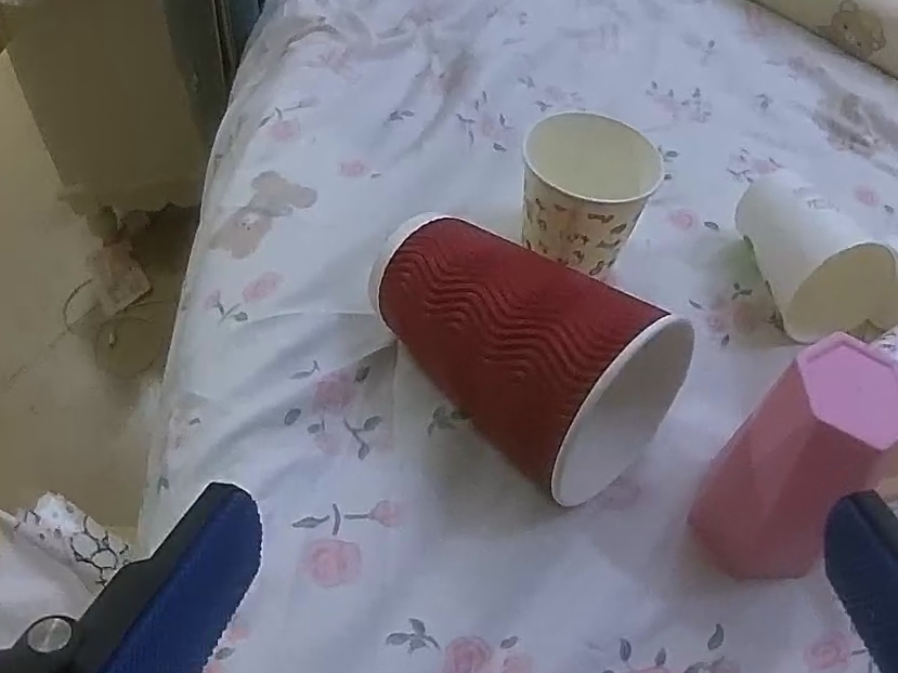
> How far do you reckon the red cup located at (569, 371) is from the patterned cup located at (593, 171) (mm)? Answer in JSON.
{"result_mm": 123}
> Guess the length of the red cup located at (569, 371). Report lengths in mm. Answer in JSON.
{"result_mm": 141}
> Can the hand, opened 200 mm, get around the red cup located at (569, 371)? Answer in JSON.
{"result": true}
